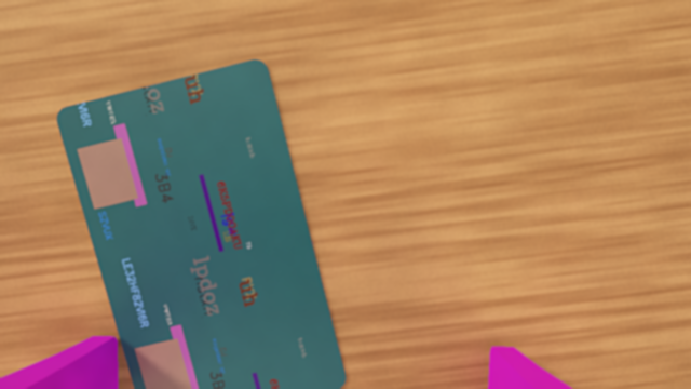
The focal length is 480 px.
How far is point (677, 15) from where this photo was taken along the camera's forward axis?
11.6 centimetres

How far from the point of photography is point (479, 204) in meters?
0.120

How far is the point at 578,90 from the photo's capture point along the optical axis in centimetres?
11.8

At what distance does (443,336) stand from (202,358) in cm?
6.2

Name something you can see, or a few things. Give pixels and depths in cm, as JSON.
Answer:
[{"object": "card", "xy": [203, 233], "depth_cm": 12.0}]

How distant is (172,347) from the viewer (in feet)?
0.403

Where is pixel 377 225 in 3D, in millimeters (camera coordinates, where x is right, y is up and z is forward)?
(8, -8, 121)

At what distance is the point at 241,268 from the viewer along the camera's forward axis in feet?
0.397

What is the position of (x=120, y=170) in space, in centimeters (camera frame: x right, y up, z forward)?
(-5.6, 0.6, 11.9)

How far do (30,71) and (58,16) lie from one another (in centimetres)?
1.5

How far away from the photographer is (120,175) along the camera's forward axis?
0.119 metres

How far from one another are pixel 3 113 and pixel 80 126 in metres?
0.020

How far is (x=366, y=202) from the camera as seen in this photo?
4.74 inches

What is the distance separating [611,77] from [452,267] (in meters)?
0.061

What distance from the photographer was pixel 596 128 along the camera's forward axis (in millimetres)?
119
